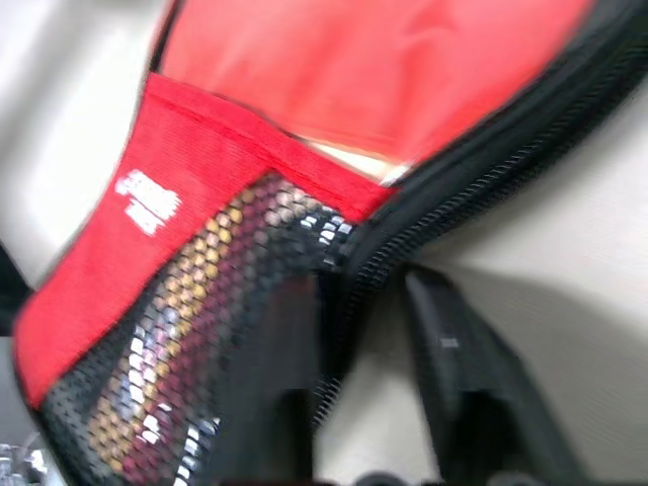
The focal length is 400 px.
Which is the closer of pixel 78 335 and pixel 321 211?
pixel 321 211

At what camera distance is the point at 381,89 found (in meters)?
0.101

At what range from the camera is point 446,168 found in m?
0.081

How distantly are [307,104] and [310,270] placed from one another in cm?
4.8

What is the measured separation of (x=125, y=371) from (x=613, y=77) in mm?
147

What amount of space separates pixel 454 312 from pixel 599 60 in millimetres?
56

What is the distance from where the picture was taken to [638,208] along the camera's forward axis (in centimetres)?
8.1

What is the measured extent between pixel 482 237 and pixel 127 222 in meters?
0.116

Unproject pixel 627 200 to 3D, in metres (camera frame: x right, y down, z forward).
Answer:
(0.065, -0.009, 0.082)

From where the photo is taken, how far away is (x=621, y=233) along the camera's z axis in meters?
0.082

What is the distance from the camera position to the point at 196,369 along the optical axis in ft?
0.363

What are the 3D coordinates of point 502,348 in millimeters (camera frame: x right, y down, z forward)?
(32, 18, 68)

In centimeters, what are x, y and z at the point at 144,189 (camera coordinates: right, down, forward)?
(-6.1, -1.8, 13.8)

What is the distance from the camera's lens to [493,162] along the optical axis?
79 mm

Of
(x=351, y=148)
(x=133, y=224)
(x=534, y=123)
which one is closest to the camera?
(x=534, y=123)

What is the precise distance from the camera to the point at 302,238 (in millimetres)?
100

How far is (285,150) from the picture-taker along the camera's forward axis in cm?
10.9

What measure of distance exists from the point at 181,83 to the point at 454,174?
0.106 meters

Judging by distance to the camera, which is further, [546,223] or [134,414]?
[134,414]

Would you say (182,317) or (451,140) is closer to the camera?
(451,140)

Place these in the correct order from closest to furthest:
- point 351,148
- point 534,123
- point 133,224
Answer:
point 534,123
point 351,148
point 133,224

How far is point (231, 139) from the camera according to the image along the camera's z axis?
4.72 inches
